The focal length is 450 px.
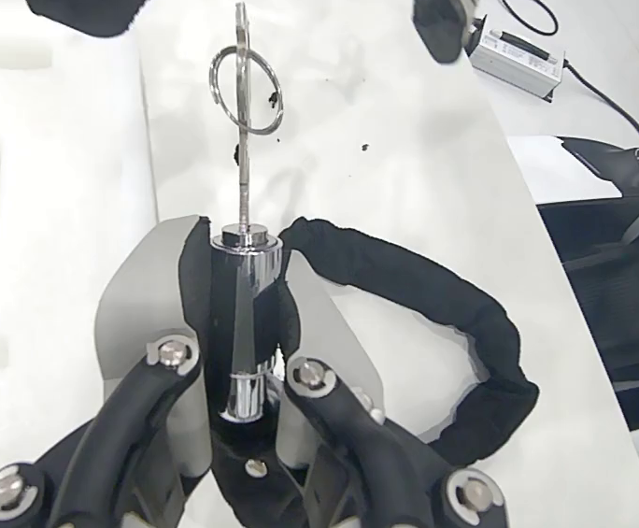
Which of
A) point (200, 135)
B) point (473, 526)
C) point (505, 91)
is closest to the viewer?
point (473, 526)

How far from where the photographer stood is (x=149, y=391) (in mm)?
73

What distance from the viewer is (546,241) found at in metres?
0.34

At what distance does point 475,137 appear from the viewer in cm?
36.6

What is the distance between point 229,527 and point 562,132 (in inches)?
55.71

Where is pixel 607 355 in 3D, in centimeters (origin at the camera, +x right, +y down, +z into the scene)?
(39.6, 12.6, 67.1)

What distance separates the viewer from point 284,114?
316 mm

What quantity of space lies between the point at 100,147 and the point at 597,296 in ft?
2.29

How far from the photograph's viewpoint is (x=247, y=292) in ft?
0.34

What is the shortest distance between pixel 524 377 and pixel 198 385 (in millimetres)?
237

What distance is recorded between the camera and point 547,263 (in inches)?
13.26

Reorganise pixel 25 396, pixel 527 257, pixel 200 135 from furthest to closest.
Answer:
1. pixel 527 257
2. pixel 200 135
3. pixel 25 396

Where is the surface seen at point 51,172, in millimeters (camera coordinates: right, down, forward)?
(-136, -47, 209)

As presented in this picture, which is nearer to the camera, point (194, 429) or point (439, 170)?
point (194, 429)

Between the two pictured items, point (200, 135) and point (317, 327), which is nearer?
point (317, 327)

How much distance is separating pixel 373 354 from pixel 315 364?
0.19 m

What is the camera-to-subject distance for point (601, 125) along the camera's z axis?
1.38m

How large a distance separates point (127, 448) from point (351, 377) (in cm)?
4.3

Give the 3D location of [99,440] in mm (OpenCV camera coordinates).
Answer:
(-35, 29, 67)

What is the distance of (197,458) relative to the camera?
9.0 cm

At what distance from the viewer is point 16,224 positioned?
194 mm

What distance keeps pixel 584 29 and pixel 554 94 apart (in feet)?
1.27

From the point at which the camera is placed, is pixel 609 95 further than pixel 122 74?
Yes
